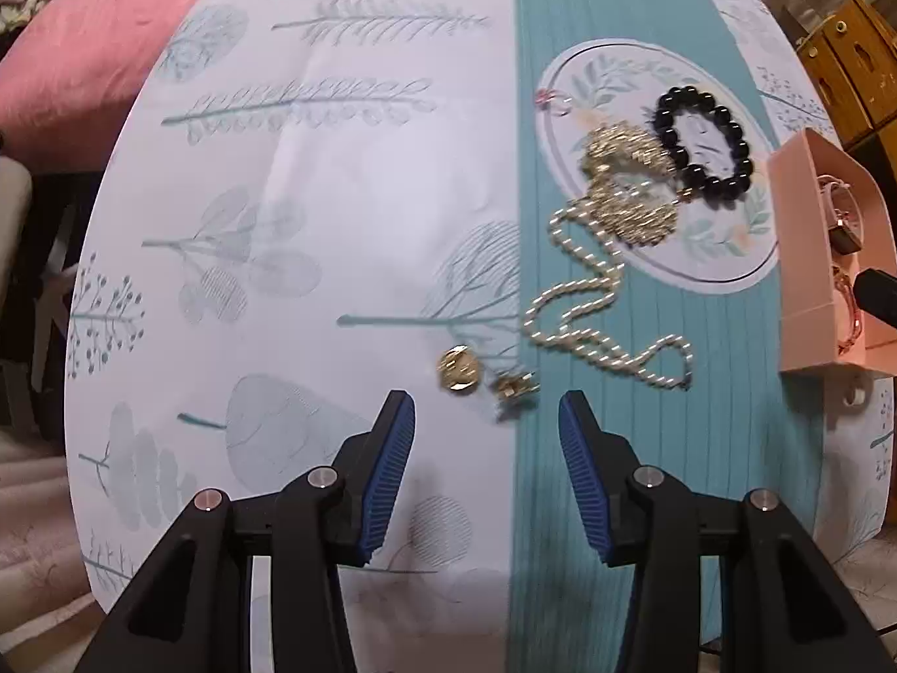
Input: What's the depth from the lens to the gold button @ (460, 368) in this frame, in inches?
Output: Approximately 7.2in.
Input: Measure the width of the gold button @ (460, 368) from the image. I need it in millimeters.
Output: I'd put it at 19mm.
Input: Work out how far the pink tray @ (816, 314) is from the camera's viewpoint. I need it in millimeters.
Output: The camera is 186mm from the pink tray @ (816, 314).
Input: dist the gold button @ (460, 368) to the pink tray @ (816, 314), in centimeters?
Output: Looks like 21.6cm.
